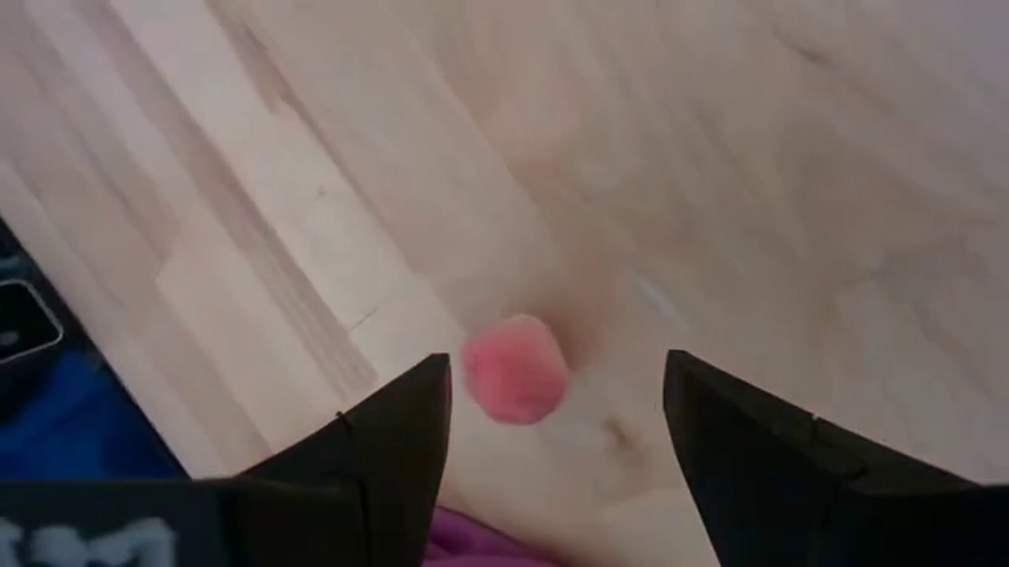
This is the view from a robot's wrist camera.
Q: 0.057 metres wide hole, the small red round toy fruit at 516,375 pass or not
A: yes
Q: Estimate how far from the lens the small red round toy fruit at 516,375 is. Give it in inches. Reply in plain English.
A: The distance from the camera to the small red round toy fruit at 516,375 is 5.1 inches.
